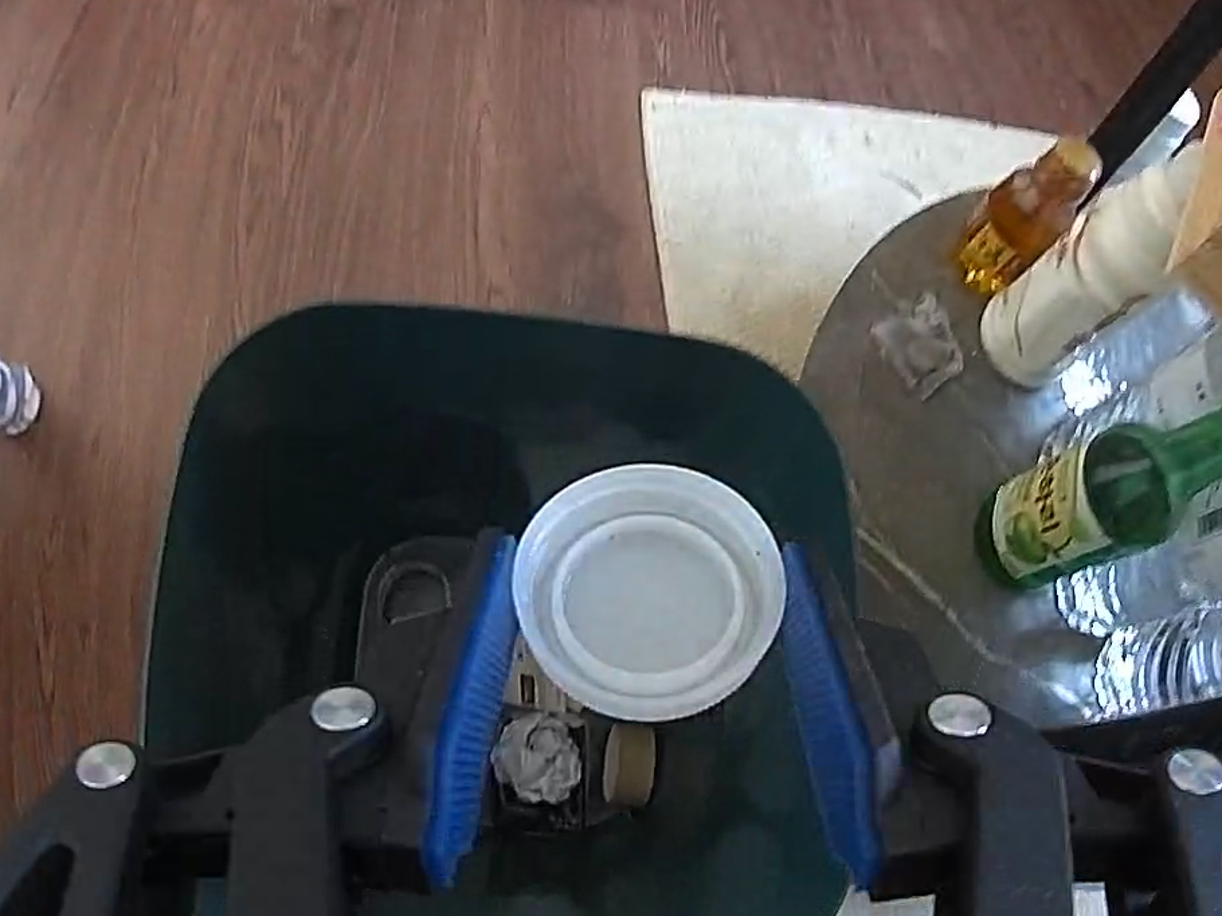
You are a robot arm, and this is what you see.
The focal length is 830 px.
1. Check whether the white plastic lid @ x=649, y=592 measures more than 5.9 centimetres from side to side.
No.
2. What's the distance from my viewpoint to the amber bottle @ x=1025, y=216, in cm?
43.7 centimetres.
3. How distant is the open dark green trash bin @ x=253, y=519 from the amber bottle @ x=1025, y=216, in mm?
423 millimetres.
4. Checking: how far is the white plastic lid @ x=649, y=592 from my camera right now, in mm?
123 millimetres.
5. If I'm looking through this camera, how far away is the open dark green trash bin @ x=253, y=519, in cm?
29.1 centimetres.
